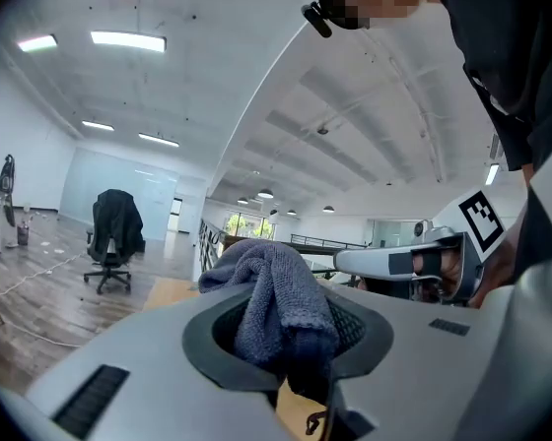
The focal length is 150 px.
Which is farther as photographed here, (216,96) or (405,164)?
(405,164)

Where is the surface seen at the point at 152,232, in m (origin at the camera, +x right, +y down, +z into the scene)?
(-3.883, 0.441, 3.962)

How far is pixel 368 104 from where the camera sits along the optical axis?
6.711 ft

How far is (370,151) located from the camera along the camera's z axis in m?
3.543

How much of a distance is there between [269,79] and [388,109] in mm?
2723

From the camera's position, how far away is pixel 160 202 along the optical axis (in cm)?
416.2

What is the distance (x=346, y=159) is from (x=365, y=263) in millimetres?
5176

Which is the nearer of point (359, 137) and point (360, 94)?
point (360, 94)

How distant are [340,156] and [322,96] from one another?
8.068 feet

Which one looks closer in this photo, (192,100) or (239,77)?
(239,77)

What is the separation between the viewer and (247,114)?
1268mm

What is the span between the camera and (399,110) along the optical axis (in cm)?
187.6

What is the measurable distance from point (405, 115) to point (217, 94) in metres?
3.931

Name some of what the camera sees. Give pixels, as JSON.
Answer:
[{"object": "cloth", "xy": [270, 297]}]

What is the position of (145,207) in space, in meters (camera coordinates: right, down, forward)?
(-4.101, -0.350, 3.843)

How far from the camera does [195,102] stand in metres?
2.690

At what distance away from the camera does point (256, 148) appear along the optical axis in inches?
173.26

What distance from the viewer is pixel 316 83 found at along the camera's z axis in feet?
6.184
